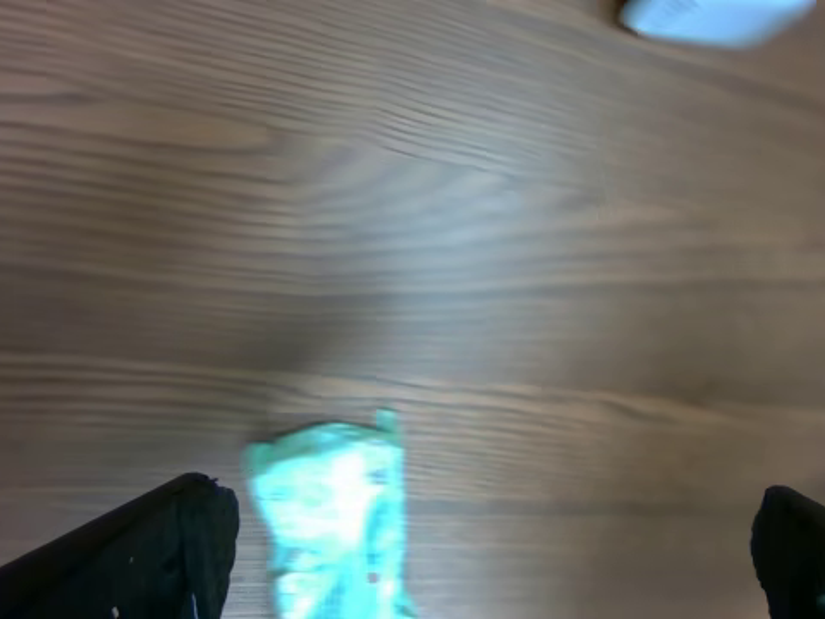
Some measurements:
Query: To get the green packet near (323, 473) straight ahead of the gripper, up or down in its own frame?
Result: down
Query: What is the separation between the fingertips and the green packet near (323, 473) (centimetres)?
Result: 21.2
